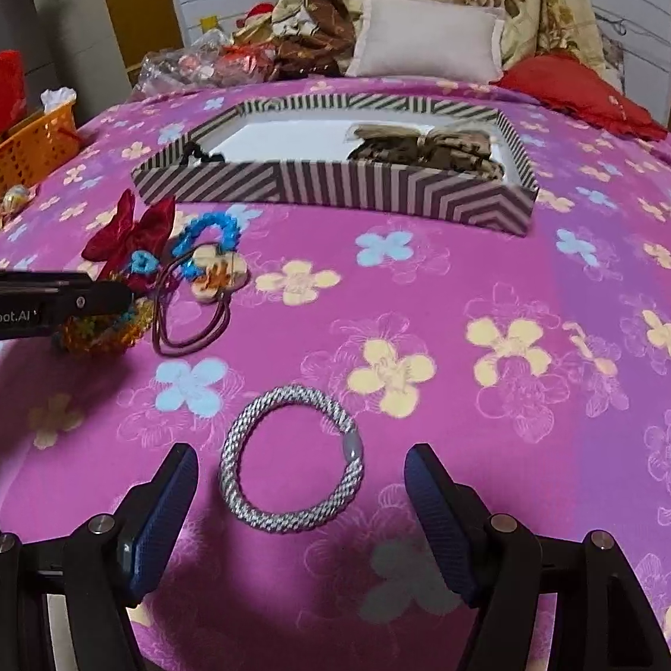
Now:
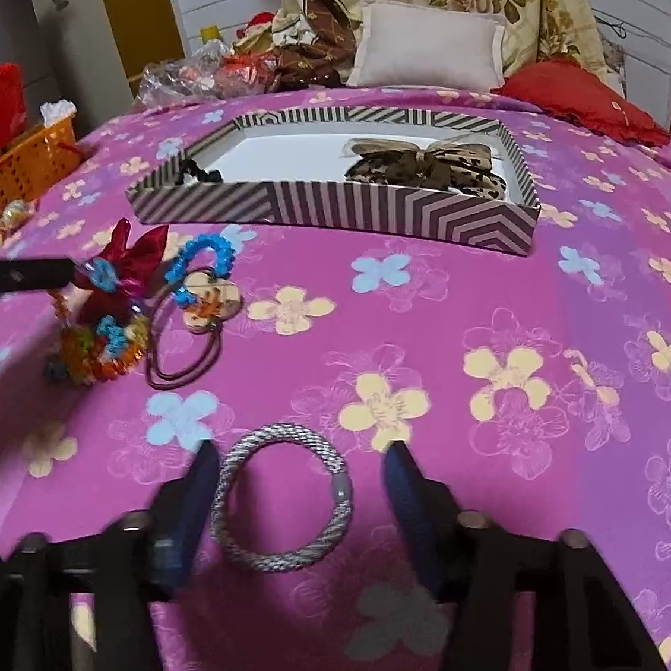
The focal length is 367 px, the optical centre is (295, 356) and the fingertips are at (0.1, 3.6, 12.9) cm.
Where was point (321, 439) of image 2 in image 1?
[331, 401]
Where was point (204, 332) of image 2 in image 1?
[212, 302]
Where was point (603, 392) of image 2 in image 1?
[601, 363]
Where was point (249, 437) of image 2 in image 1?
[260, 399]
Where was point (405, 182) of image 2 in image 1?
[407, 164]
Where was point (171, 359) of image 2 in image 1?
[180, 328]
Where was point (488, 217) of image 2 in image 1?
[488, 197]
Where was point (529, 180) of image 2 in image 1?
[527, 165]
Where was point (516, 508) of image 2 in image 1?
[522, 468]
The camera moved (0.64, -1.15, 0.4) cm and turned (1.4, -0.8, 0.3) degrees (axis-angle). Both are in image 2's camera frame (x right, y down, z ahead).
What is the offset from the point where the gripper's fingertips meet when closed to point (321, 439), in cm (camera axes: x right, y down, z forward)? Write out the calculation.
In image 1: (331, 401)
Lens distortion: small
Corrected for the turn = (331, 401) rotated by (-1.4, 0.8, -0.3) degrees = (337, 410)
Parallax in y = 410 - 439 = -29 px
Pixels from centre = 410 - 356 = 54 px
Depth = (focal length * move down - pixels from centre * move ahead) / parallax = (367 * (-1.15) - 54 * 0.4) / (-29) = (-422.05 - 21.6) / (-29) = -443.65 / (-29) = 15.3 cm
Right of the camera = (x - centre x) * depth / focal length = (321 - 295) * 15.3 / 367 = 1.1 cm
Down from the camera = (y - centre y) * depth / focal length = (439 - 356) * 15.3 / 367 = 3.5 cm
From the fingertips = (right, down, depth) - fingertips = (1.1, 3.5, 15.3) - (0.1, 3.6, 12.9) = (1.0, -0.1, 2.4) cm
Between the fingers? no
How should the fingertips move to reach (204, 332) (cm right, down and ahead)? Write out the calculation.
In image 1: (212, 302)
Lens distortion: small
Corrected for the turn = (212, 302) rotated by (-1.4, 0.8, -0.3) degrees = (217, 312)
Parallax in y = 312 - 332 = -20 px
Pixels from centre = 312 - 356 = -44 px
Depth = (focal length * move down - pixels from centre * move ahead) / parallax = (367 * (-1.15) - (-44) * 0.4) / (-20) = (-422.05 - (-17.6)) / (-20) = -404.45 / (-20) = 20.2 cm
Right of the camera = (x - centre x) * depth / focal length = (204 - 295) * 20.2 / 367 = -5.0 cm
Down from the camera = (y - centre y) * depth / focal length = (332 - 356) * 20.2 / 367 = -1.3 cm
From the fingertips = (right, down, depth) - fingertips = (-5.0, -1.3, 20.2) - (0.1, 3.6, 12.9) = (-5.1, -4.9, 7.3) cm
Between the fingers? no
